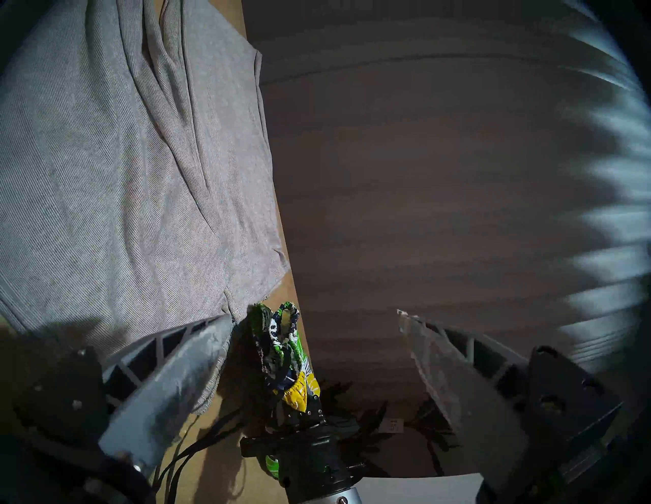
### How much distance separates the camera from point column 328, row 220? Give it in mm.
Depth: 1057 mm.

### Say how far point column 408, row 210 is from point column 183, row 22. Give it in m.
Approximately 0.926 m.

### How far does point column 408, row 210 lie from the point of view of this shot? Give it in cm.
I'd say 99.0 cm.

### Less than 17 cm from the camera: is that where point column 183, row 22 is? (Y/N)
N

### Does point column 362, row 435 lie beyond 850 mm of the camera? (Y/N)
Y

